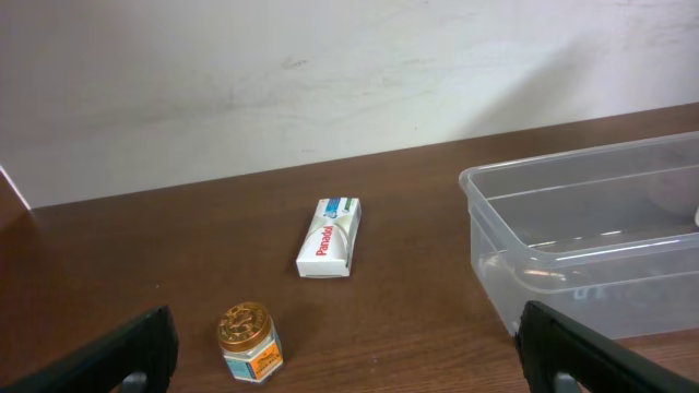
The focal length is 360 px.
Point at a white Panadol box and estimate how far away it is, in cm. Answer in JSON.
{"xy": [323, 261], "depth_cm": 35.0}
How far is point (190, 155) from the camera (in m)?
0.600
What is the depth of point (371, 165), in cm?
58.6
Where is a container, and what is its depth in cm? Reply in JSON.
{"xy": [585, 230], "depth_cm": 34.7}
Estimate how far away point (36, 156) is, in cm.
58.2
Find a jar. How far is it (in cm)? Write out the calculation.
Position in the image: (248, 338)
Edge pixels: (223, 352), (276, 335)
Apparent span = √((276 - 223)² + (352 - 335)²) = 56 px
Real span ≈ 3.8 cm
Distance from the camera = focal length · real span / apparent span = 360 · 3.8 / 56 = 24.4 cm
